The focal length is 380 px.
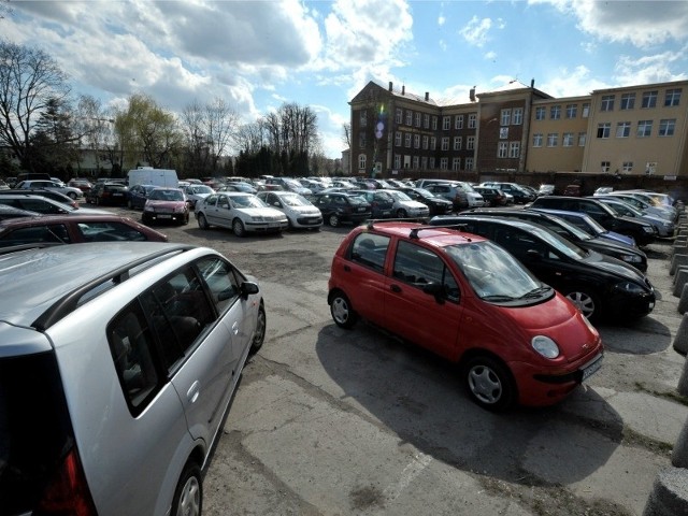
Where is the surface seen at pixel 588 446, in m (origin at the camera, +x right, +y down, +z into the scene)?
(2.23, 1.72, 3.48)

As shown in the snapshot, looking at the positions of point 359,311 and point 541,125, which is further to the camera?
point 541,125

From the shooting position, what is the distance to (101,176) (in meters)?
57.8

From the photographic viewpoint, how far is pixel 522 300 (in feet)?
13.6

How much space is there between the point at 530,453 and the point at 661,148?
54394 mm

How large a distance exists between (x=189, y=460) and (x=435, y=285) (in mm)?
2901

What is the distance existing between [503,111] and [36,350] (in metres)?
64.7

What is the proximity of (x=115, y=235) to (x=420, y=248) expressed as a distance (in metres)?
5.78

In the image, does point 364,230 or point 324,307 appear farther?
point 324,307

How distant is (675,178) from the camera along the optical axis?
111ft

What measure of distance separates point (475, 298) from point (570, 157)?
5699 cm

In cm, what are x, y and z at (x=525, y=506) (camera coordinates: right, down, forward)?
(133, 183, 281)

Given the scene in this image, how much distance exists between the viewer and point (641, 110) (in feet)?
144

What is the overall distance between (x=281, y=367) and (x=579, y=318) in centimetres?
349

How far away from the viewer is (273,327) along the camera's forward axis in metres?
6.10

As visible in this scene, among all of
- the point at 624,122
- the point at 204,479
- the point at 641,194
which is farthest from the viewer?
the point at 624,122

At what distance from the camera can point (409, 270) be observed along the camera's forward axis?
4.76 m

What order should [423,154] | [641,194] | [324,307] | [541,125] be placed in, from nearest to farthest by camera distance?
[324,307] < [641,194] < [541,125] < [423,154]

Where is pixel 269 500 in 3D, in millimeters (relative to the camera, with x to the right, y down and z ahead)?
(-544, 1765, 2785)

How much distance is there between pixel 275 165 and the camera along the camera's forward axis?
61688mm

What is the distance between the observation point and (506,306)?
3.94 m

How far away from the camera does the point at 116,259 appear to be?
8.57 feet

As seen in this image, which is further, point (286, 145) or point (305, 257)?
point (286, 145)
